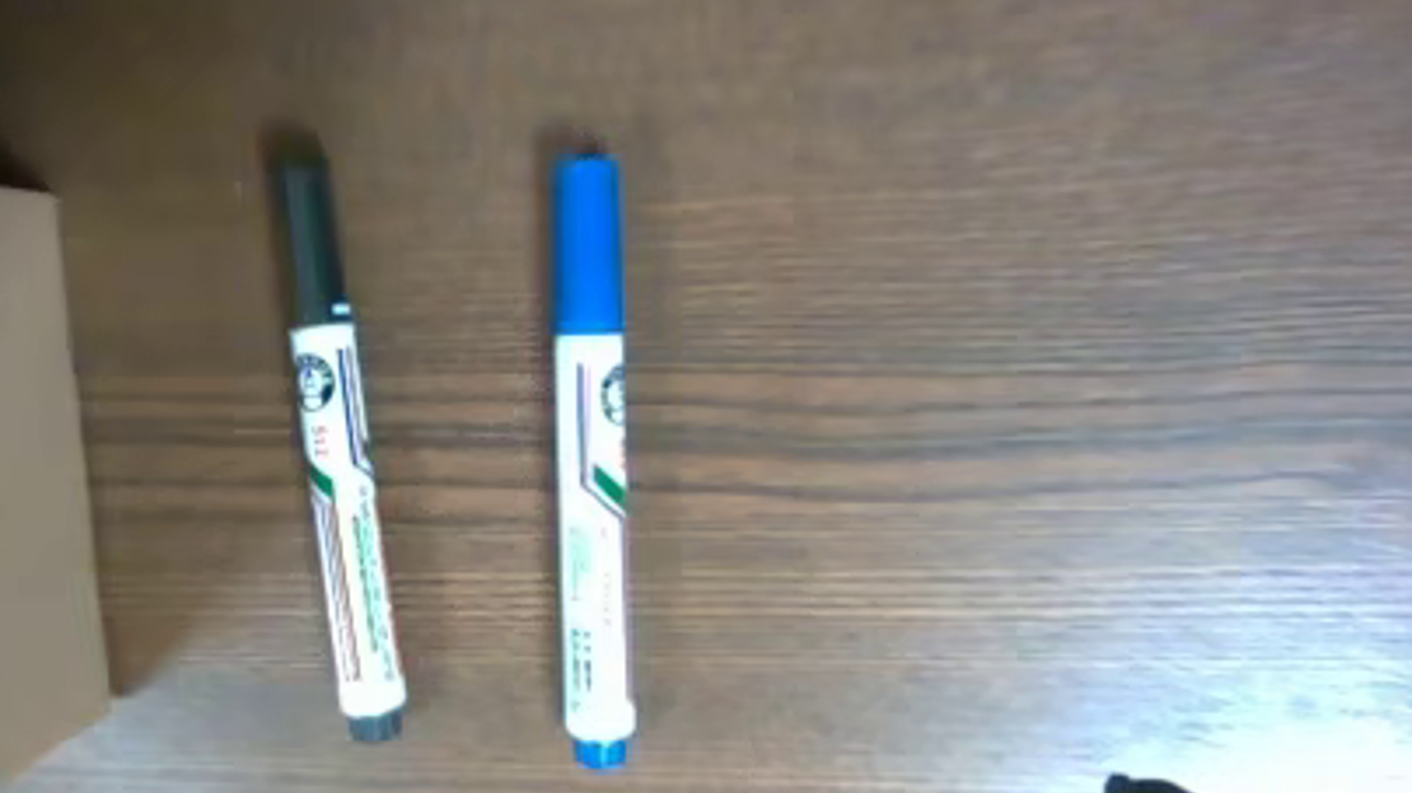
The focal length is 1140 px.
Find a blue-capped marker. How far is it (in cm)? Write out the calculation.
Position in the image: (588, 207)
Edges: (584, 151), (600, 766)
Span in the image = sqrt((600 - 584)^2 + (766 - 151)^2) = 615 px
Real span: about 14.0 cm
Depth = focal length * real span / span in the image = 1140 * 14.0 / 615 = 26.0 cm
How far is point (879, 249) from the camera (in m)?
0.25
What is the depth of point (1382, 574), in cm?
24.3
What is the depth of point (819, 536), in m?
0.26
